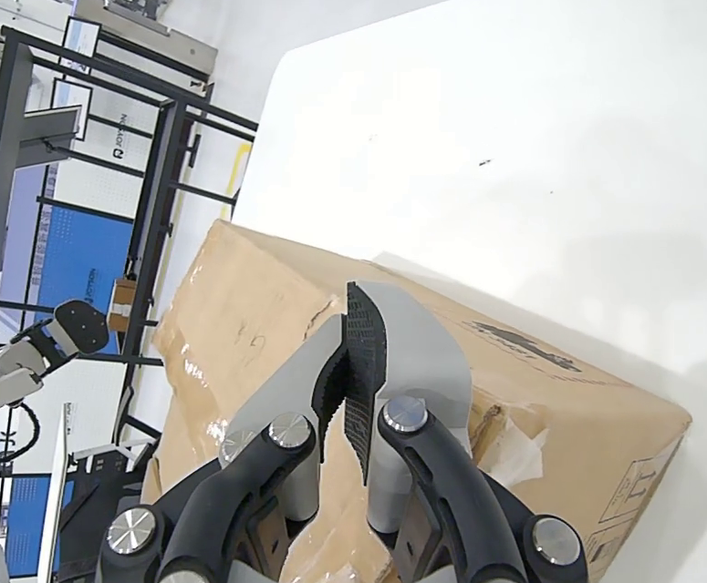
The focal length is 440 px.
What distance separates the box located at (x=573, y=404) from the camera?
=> 14.5 centimeters
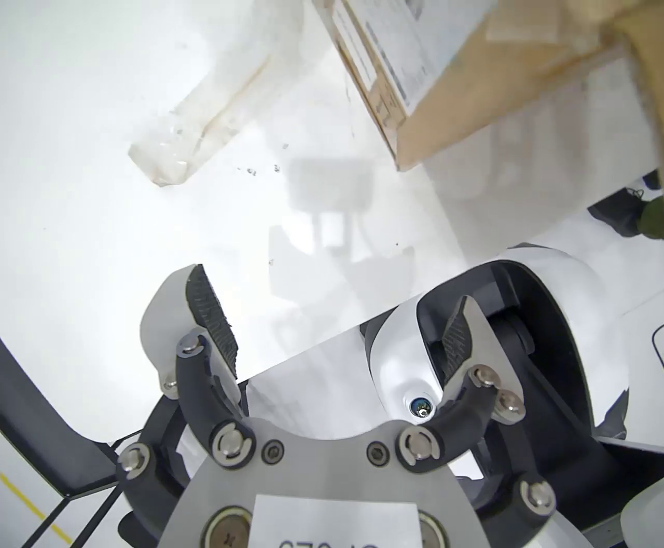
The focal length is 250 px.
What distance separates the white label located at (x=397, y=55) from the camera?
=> 11.2 centimeters
